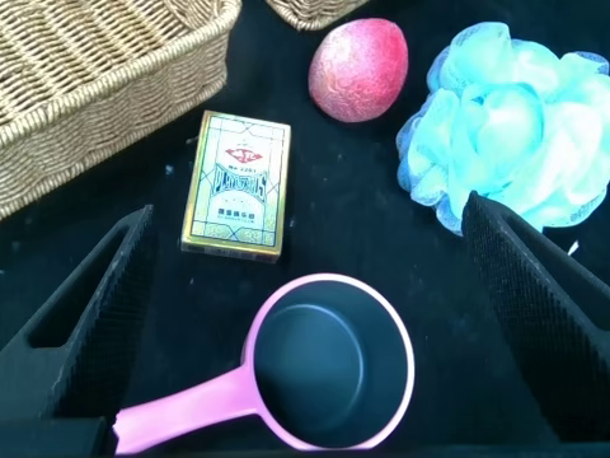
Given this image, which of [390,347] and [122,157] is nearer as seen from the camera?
[390,347]

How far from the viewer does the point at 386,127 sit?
0.333 m

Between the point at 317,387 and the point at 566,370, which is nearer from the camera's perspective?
the point at 566,370

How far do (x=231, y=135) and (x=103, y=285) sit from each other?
20.7 centimetres

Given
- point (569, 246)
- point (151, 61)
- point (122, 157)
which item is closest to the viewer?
point (151, 61)

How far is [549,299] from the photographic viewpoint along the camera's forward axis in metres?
0.086

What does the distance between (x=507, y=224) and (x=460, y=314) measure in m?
0.204

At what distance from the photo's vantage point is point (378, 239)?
0.294 metres

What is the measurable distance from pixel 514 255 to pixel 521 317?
0.046ft

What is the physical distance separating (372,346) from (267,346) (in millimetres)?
63

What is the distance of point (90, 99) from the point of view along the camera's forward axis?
20.5 centimetres

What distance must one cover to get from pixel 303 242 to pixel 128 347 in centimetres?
19.5

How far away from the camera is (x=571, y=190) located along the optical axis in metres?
0.247

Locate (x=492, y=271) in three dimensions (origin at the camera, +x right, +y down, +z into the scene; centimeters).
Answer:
(4.7, 1.1, 10.7)

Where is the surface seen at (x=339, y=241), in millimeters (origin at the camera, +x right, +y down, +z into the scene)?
(24, 8, 286)

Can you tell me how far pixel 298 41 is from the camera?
34.1cm

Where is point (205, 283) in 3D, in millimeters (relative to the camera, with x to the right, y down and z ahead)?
(-62, 33, 251)

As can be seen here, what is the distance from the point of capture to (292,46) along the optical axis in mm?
337

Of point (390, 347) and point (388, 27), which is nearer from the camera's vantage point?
point (390, 347)

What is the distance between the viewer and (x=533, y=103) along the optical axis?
9.44 inches

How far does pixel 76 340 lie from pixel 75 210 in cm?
20.8

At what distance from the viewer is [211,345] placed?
0.239 meters

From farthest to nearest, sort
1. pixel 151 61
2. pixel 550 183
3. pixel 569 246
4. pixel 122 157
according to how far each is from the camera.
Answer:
pixel 569 246 > pixel 122 157 > pixel 550 183 > pixel 151 61
